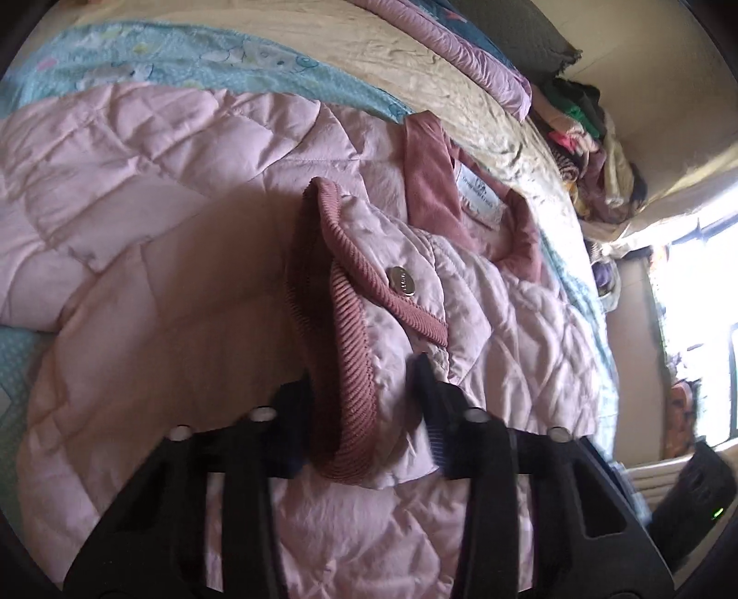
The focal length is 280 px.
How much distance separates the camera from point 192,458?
0.055 m

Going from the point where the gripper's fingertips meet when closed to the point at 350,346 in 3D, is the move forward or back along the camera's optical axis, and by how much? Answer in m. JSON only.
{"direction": "back", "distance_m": 0.035}

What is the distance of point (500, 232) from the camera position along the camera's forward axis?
0.306 metres

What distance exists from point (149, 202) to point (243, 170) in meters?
0.058

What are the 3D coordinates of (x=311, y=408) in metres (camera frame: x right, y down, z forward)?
(-0.019, 0.039, 0.089)

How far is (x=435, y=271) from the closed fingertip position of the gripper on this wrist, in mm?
58

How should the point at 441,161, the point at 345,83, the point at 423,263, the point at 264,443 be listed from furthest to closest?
the point at 345,83 → the point at 441,161 → the point at 423,263 → the point at 264,443

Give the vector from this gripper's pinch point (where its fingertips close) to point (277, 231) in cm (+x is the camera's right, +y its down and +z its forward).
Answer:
(-4.8, -6.8, 1.3)

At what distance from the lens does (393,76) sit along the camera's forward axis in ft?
1.233

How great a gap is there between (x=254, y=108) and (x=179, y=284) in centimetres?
14.0

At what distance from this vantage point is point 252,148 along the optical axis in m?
0.148

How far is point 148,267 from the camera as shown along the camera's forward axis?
0.097m

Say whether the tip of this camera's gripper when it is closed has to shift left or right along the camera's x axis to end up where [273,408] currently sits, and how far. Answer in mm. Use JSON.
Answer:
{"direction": "left", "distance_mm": 29}

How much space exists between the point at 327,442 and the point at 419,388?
0.039 m

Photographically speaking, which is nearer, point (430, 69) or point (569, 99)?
point (430, 69)

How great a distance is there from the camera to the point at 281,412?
0.253 feet

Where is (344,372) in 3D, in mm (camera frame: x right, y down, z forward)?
(-8, 26, 92)

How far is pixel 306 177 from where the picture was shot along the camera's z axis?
16.5 cm

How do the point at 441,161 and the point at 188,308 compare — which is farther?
the point at 441,161

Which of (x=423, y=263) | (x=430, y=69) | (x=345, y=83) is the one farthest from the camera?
(x=430, y=69)

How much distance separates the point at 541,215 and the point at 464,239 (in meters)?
0.434

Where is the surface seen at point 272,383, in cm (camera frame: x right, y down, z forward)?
(-4.3, 4.0, 11.7)

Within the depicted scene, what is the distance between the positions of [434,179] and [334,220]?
15.0 cm

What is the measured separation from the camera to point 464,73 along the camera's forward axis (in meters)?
0.716

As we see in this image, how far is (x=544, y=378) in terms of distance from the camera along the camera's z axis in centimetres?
17.7

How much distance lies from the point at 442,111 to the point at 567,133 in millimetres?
1192

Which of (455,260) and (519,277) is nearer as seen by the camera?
(455,260)
